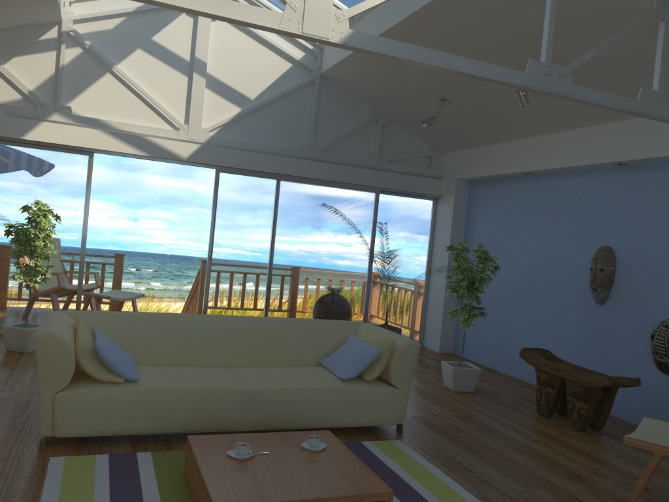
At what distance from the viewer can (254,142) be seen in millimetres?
6707

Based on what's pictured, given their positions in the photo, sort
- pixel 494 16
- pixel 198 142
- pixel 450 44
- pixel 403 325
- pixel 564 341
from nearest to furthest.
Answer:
pixel 494 16, pixel 450 44, pixel 564 341, pixel 198 142, pixel 403 325

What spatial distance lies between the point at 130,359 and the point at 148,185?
31.6 ft

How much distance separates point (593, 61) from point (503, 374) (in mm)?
3406

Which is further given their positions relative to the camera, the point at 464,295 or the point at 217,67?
the point at 217,67

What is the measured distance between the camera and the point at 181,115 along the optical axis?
6392mm

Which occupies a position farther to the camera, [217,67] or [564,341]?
[217,67]

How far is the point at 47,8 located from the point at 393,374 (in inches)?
183

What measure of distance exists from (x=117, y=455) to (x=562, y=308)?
4.31 metres

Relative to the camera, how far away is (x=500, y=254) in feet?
21.9

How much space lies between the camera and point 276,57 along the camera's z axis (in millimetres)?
6751

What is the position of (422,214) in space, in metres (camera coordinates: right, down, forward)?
(1.15, -0.48, 7.61)

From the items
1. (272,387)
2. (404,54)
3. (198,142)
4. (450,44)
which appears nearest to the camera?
(404,54)

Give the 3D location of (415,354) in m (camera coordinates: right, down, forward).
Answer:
(0.56, 0.72, 4.04)

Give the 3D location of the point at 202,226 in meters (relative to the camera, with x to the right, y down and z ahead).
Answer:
(-2.96, -0.55, 12.94)

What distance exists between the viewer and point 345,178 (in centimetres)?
705

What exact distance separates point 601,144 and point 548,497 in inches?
129

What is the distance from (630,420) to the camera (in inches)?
193

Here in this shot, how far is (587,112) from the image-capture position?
5.11m

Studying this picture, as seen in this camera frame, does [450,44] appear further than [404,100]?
No

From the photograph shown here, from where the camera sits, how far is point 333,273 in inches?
281

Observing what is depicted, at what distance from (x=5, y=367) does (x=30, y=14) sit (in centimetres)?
329

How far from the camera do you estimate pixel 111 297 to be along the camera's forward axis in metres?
6.54
